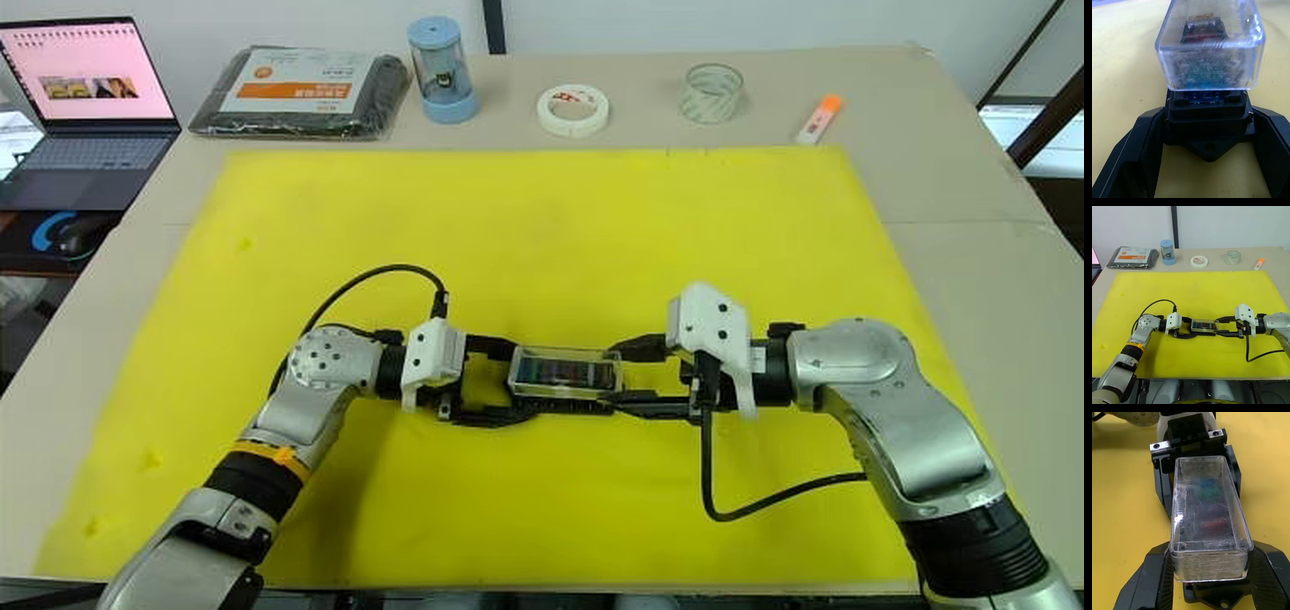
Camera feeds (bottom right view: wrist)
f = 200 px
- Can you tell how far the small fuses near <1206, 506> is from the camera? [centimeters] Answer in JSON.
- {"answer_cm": 10.9}
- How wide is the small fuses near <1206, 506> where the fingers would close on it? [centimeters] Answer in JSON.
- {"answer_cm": 3.6}
